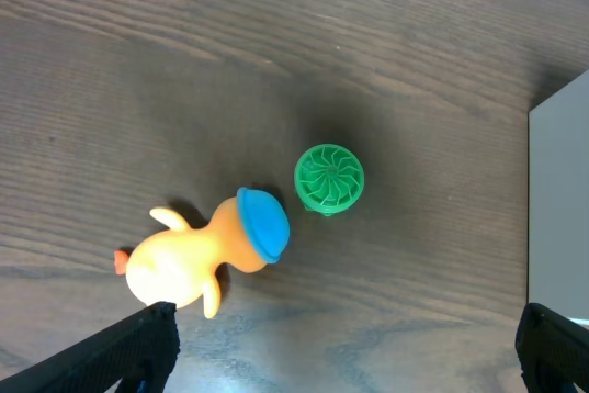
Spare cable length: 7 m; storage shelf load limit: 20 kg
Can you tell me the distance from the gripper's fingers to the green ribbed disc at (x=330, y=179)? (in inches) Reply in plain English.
I'd put it at 6.7 inches.
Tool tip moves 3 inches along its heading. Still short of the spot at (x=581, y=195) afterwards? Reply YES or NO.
YES
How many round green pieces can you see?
Just one
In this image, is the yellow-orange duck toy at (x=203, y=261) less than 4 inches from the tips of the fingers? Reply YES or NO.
NO
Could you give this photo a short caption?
A small orange toy with a blue end lies near a round green piece on a dark wood-grain surface.
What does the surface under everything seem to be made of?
Wood, or something with a wood-grain look
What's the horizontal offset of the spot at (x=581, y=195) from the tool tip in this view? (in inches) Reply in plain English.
I'd say 6.7 inches right.
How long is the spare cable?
The spare cable is 7 m long.
